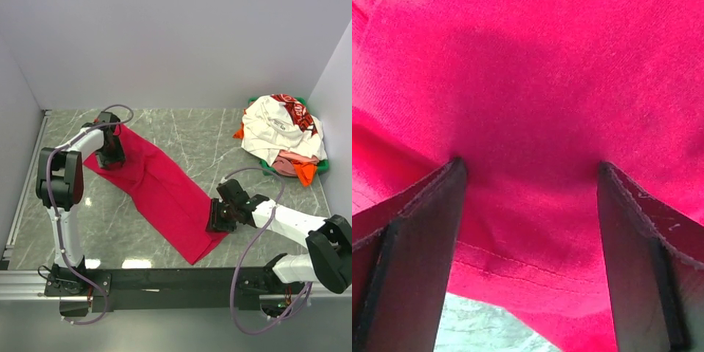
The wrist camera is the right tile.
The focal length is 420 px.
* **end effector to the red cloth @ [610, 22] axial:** 0.020 metres
